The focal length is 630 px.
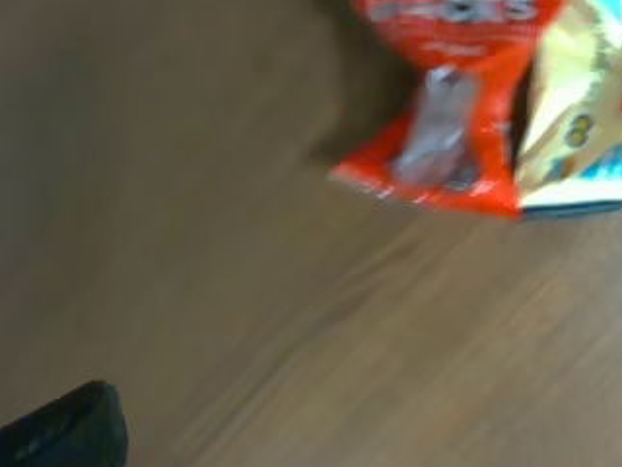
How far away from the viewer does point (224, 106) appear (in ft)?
1.38

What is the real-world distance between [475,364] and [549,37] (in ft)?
0.68

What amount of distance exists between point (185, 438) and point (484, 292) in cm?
22.3

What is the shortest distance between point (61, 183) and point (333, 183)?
7.29 inches

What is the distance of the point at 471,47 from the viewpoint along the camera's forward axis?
0.33 metres

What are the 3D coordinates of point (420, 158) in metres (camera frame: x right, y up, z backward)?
(0.062, 0.042, -0.347)

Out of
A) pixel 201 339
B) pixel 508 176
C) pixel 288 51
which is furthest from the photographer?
pixel 201 339

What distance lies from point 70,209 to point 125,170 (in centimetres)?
4.7

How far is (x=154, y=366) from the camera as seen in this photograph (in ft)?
1.49

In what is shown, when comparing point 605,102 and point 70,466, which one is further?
point 605,102

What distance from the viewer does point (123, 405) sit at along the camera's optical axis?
0.46m

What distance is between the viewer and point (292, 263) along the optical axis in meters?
0.42

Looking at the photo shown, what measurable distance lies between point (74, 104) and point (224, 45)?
4.31 inches

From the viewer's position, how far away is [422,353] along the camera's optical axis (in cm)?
40.5

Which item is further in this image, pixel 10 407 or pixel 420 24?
pixel 10 407

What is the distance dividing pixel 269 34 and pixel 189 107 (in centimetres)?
7.1

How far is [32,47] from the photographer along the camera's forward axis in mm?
451

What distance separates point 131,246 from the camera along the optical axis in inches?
17.63

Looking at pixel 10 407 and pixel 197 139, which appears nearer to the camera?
pixel 197 139

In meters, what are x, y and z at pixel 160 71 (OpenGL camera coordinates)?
(-0.096, 0.107, -0.430)

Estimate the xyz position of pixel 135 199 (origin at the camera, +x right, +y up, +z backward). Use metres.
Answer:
(-0.113, 0.024, -0.444)

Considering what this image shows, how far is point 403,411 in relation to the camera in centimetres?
41.3

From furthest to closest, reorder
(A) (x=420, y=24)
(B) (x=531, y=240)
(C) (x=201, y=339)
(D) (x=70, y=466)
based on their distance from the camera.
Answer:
(C) (x=201, y=339) → (B) (x=531, y=240) → (A) (x=420, y=24) → (D) (x=70, y=466)
